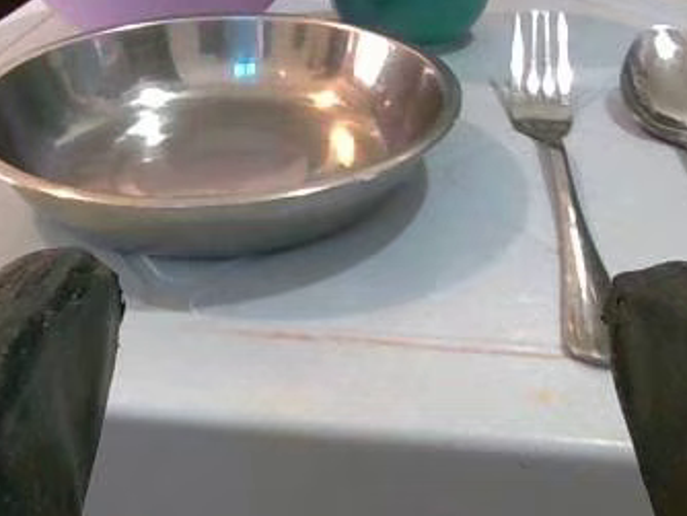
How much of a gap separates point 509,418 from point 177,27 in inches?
8.28

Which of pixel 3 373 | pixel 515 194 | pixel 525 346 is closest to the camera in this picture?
pixel 3 373

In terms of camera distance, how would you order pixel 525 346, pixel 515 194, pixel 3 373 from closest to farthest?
pixel 3 373 → pixel 525 346 → pixel 515 194

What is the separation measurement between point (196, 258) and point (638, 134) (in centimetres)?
17.3

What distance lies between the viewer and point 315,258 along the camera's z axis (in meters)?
0.238

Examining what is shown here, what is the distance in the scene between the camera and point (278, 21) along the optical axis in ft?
1.057

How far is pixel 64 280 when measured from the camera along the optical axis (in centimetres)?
8.7

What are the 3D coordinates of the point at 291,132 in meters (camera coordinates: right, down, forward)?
(-0.019, -0.045, 0.301)

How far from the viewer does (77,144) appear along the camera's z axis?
0.947 feet

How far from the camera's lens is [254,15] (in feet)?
1.061

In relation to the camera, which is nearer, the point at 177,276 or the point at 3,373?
the point at 3,373

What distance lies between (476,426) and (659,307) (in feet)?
0.299

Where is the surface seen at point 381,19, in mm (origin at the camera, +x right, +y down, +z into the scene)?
(16, -102, 362)

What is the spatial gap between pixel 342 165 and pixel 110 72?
0.322ft

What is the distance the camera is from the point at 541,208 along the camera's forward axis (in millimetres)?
263

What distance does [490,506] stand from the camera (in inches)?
7.02

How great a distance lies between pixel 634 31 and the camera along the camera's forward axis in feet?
1.367

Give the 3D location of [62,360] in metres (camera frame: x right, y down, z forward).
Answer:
(-0.027, 0.010, 0.078)

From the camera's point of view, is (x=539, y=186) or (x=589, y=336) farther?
(x=539, y=186)

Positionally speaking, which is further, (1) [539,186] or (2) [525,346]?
(1) [539,186]

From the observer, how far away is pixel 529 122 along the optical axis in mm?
309

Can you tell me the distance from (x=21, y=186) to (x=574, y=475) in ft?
0.499

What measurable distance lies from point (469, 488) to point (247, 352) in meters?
0.060
